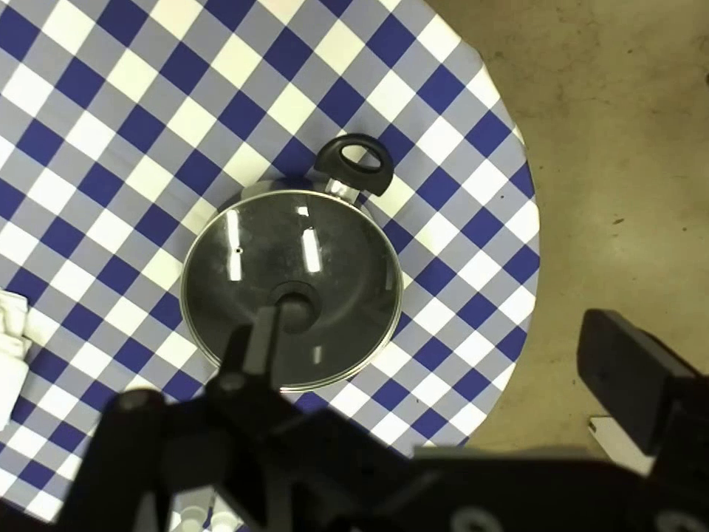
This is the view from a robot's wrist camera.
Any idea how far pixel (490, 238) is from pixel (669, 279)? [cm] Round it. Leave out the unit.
121
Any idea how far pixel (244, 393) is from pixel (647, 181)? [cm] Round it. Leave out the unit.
165
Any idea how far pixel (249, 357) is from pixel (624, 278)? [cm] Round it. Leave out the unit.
172
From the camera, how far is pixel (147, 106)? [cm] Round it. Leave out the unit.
61
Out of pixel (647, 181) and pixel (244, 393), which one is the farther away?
pixel (647, 181)
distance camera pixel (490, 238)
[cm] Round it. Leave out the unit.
71
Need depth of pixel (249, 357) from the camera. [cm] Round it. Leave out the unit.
13
